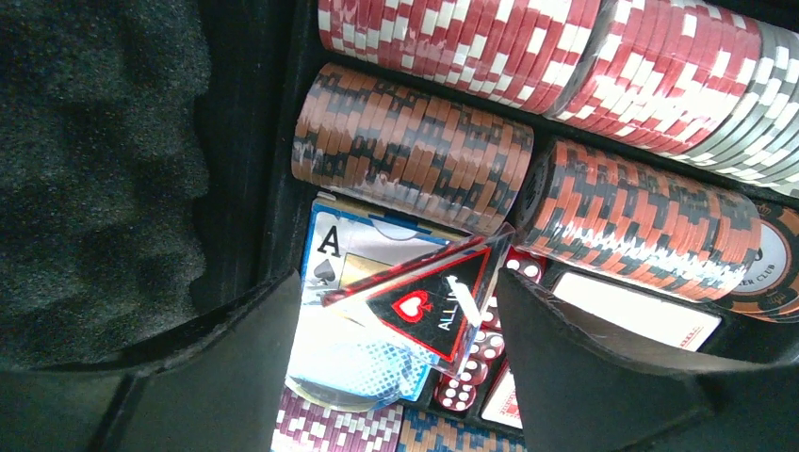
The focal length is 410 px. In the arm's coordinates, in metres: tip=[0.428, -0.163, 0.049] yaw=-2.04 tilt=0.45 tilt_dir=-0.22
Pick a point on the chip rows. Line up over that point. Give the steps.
Chip rows: at (415, 141)
Going straight down, the gripper lands at: (399, 268)
Offset right in the picture ~ 0.007 m
Offset up in the picture ~ 0.053 m
Picture right, in the arm's axes = (cos(yaw), sin(yaw)) = (cos(-2.04), sin(-2.04)) = (-0.452, -0.892)
Picture up, in the arm's axes = (-sin(yaw), cos(yaw)) = (0.892, -0.452)
Move = offset right * picture right + offset up * picture up = 0.007 * (-0.452, -0.892) + 0.053 * (0.892, -0.452) = (0.044, -0.030) m
New position = tip + move = (0.428, -0.163) + (0.044, -0.030) = (0.472, -0.193) m
Distance to move = sqrt(0.044**2 + (-0.030)**2) = 0.053 m
Lined up to begin with (within 0.02 m)? 0.053 >= 0.02, so no
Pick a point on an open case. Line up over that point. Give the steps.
Open case: at (94, 141)
Going straight down, the gripper lands at: (399, 268)
Offset right in the picture ~ -0.072 m
Offset up in the picture ~ 0.056 m
Picture right, in the arm's axes = (cos(yaw), sin(yaw)) = (cos(-2.04), sin(-2.04)) = (-0.452, -0.892)
Picture up, in the arm's axes = (-sin(yaw), cos(yaw)) = (0.892, -0.452)
Move = offset right * picture right + offset up * picture up = -0.072 * (-0.452, -0.892) + 0.056 * (0.892, -0.452) = (0.082, 0.039) m
New position = tip + move = (0.428, -0.163) + (0.082, 0.039) = (0.510, -0.124) m
Distance to move = sqrt(0.082**2 + 0.039**2) = 0.091 m
Lined up to begin with (within 0.02 m)? 0.091 >= 0.02, so no
